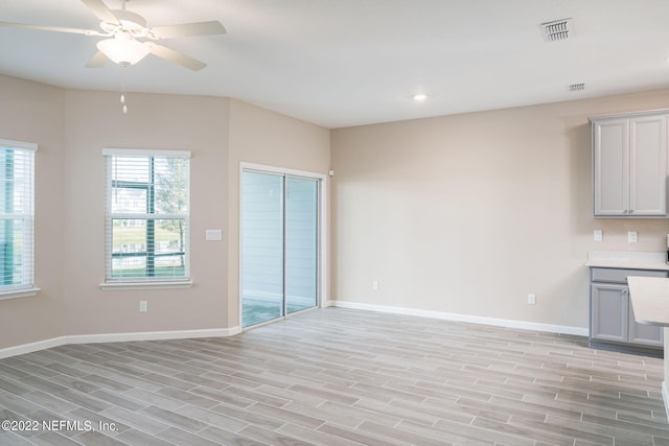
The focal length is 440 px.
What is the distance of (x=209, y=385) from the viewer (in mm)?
3521

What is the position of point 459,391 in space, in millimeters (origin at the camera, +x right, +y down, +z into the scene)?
(979, 1319, 3416)

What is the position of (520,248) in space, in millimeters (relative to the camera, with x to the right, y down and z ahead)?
(2276, 308, 5348)

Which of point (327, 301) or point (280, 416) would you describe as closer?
point (280, 416)

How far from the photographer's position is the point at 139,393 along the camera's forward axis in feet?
11.0

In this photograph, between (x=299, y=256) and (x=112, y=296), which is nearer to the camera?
(x=112, y=296)

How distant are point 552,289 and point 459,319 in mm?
1192

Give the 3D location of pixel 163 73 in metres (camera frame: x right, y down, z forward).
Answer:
(-1.64, -1.44, 4.19)

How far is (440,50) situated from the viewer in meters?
3.61

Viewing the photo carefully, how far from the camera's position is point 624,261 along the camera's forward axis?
470 cm

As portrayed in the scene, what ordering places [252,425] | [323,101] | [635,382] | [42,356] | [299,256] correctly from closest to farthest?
1. [252,425]
2. [635,382]
3. [42,356]
4. [323,101]
5. [299,256]

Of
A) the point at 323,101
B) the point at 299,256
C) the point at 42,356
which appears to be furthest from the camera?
the point at 299,256

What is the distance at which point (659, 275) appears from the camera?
13.9 ft

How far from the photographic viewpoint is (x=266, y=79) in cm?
438

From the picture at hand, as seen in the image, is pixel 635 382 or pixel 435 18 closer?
pixel 435 18

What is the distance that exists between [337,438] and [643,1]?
3363mm

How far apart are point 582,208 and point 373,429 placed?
3.71 meters

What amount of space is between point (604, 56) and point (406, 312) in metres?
3.81

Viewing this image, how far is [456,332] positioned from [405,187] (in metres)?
2.10

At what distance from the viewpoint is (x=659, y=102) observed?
4648mm

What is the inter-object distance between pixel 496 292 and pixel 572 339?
0.98m

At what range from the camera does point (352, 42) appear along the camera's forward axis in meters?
3.43

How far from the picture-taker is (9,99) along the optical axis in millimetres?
4250
